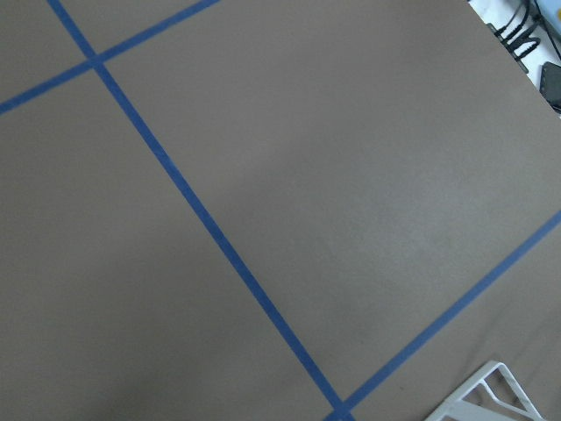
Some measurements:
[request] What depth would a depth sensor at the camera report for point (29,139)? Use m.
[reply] 0.360 meters.
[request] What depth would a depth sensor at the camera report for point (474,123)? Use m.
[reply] 0.445 meters.
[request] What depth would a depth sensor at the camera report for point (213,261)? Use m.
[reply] 0.365 meters.
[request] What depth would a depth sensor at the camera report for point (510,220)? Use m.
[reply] 0.427 meters.
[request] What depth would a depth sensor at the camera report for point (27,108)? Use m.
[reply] 0.365 meters.
